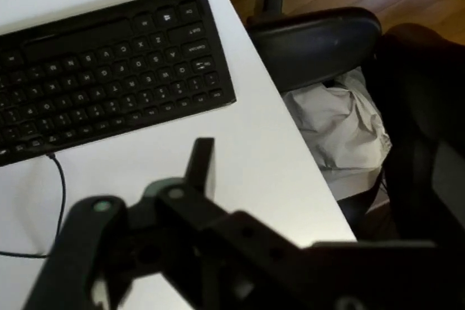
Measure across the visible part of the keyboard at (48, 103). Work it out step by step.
Actual size ≈ 13.6 cm
Endpoints: (28, 28), (61, 149)
Size in pixels = sqrt((61 - 28)^2 + (149 - 28)^2) = 125 px
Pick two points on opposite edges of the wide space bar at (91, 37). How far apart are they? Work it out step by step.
Actual size ≈ 11.1 cm
Endpoints: (25, 55), (130, 28)
Size in pixels = sqrt((130 - 25)^2 + (55 - 28)^2) = 108 px
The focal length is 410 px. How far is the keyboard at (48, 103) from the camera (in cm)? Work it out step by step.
Depth = focal length * actual size / size in pixels = 410 * 13.6 / 125 = 44.6 cm
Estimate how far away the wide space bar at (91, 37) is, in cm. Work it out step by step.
Depth = focal length * actual size / size in pixels = 410 * 11.1 / 108 = 42.1 cm
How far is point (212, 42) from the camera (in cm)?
44.1
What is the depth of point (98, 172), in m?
0.502
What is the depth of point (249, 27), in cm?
51.6
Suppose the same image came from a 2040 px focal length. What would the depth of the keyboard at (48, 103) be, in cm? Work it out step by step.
Depth = focal length * actual size / size in pixels = 2040 * 13.6 / 125 = 222.0 cm
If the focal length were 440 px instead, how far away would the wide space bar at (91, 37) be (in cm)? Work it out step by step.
Depth = focal length * actual size / size in pixels = 440 * 11.1 / 108 = 45.2 cm
